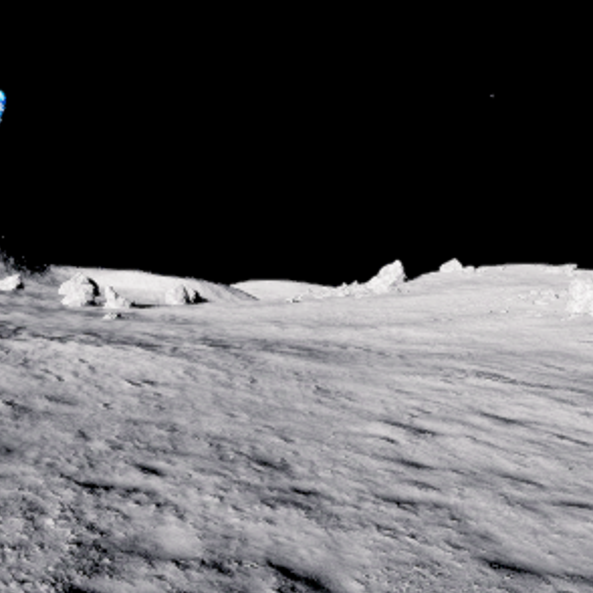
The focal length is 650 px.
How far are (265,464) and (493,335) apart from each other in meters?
29.8

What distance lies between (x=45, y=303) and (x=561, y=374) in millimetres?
49948

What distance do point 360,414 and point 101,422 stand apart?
5924mm

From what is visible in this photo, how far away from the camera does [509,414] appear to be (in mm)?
16511

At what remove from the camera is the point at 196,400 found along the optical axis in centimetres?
1553

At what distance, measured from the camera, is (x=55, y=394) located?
1483 centimetres

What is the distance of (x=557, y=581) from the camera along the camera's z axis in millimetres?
6846

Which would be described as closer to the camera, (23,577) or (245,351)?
(23,577)

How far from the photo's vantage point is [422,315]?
47.3 meters

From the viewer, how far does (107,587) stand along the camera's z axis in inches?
229

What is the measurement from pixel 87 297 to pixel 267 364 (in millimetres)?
42206

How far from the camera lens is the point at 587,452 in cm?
1306

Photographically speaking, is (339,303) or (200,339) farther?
(339,303)

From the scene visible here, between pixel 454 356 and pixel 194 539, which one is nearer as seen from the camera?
pixel 194 539

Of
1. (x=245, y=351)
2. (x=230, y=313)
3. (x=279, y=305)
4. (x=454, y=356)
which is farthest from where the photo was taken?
(x=279, y=305)

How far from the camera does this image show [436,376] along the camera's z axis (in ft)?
74.5

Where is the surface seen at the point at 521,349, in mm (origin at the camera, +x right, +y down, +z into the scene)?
(11472, 2777, 32427)

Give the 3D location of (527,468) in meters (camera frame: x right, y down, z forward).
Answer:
(4.18, 3.13, 11.55)

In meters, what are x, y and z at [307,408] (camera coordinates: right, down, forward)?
(0.30, 2.71, 15.55)

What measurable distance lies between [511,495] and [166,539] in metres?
5.50

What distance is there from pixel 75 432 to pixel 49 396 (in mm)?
3454

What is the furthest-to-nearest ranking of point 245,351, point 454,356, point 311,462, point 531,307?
point 531,307 > point 454,356 > point 245,351 > point 311,462

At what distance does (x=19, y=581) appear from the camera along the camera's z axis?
577cm
